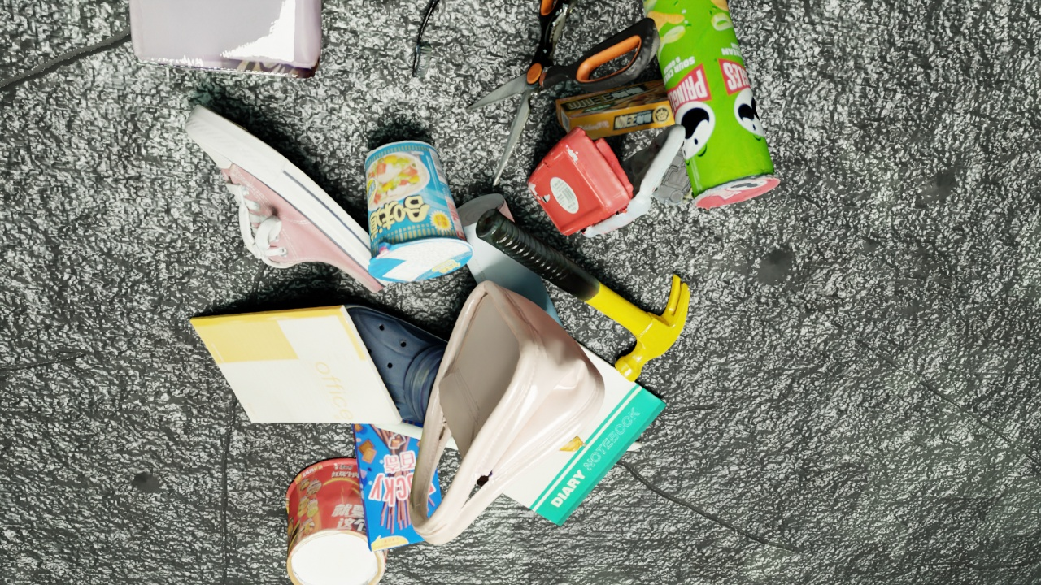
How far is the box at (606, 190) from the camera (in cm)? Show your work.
Opposite edges: (527, 180), (662, 179)
Real span parallel to the image plane ≈ 12.1 cm
Span in pixels = √((662 - 527)² + (180 - 179)²) = 135 px
Focal length ≈ 750 px
Depth = focal length · real span / span in pixels = 750 · 12.1 / 135 = 67.2 cm
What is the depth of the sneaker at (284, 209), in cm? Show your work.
Opposite edges: (189, 114), (381, 289)
Real span parallel to the image plane ≈ 24.4 cm
Span in pixels = √((381 - 189)² + (289 - 114)²) = 260 px
Depth = focal length · real span / span in pixels = 750 · 24.4 / 260 = 70.4 cm
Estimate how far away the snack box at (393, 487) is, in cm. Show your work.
Opposite edges: (370, 424), (389, 549)
Real span parallel to the image plane ≈ 14.0 cm
Span in pixels = √((389 - 370)² + (549 - 424)²) = 126 px
Depth = focal length · real span / span in pixels = 750 · 14.0 / 126 = 83.3 cm
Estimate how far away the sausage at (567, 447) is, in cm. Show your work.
Opposite edges: (446, 446), (584, 444)
Real span parallel to the image plane ≈ 16.1 cm
Span in pixels = √((584 - 446)² + (446 - 444)²) = 138 px
Depth = focal length · real span / span in pixels = 750 · 16.1 / 138 = 87.5 cm
